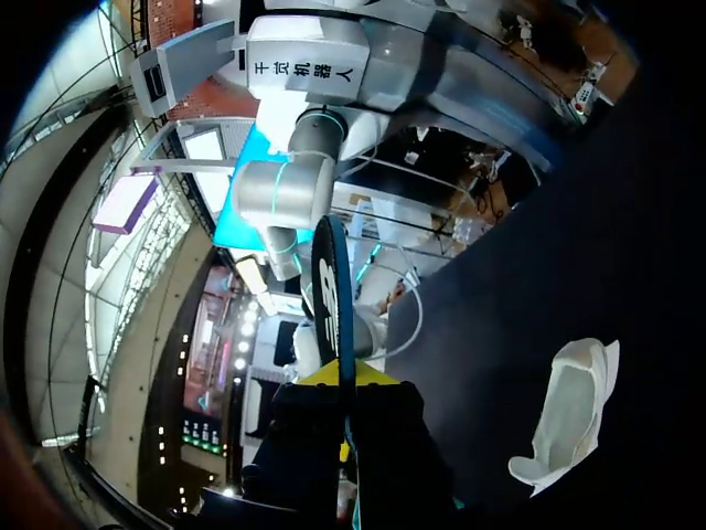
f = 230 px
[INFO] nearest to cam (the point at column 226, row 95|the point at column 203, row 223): the point at column 226, row 95
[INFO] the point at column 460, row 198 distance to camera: 188 cm
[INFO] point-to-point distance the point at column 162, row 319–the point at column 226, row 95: 527 cm
